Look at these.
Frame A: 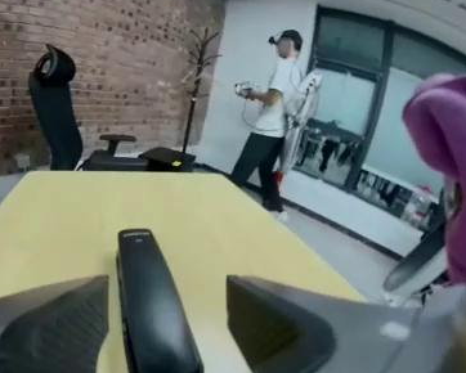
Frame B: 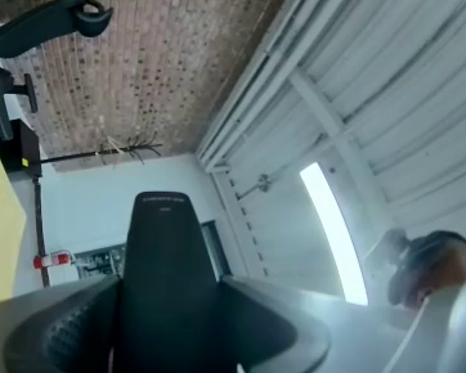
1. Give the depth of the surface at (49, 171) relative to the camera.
approximately 1.833m
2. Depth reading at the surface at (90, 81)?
approximately 1.180m
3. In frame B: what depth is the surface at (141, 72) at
approximately 1.382m
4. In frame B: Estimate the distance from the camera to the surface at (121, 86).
approximately 1.404m
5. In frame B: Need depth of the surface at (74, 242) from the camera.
approximately 1.855m
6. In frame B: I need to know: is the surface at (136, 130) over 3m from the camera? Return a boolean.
false
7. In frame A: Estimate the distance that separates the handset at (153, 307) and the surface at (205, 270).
approximately 0.135m
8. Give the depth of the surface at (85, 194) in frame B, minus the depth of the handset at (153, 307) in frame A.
1.989m
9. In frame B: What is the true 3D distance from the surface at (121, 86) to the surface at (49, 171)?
approximately 1.699m
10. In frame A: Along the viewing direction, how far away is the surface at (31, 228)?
approximately 0.193m
